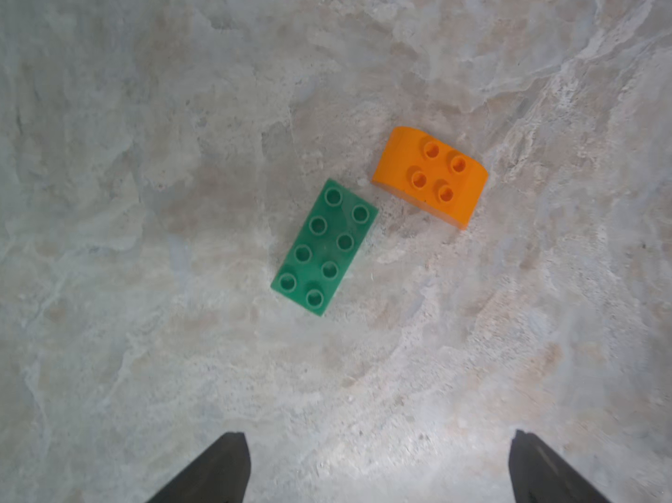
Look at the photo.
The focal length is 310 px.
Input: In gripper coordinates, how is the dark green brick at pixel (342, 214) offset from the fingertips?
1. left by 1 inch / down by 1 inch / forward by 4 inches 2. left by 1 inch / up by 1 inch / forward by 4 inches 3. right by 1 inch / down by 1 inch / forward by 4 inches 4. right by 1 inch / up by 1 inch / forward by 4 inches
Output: 2
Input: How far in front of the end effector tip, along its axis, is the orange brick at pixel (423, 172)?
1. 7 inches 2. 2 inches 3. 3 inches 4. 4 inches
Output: 4
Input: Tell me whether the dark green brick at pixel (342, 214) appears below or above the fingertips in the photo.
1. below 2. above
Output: 2
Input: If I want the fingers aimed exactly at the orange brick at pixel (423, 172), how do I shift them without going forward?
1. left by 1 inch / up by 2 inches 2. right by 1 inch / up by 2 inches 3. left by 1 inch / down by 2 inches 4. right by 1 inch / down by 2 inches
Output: 2
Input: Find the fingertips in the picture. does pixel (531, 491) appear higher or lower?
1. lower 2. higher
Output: 1
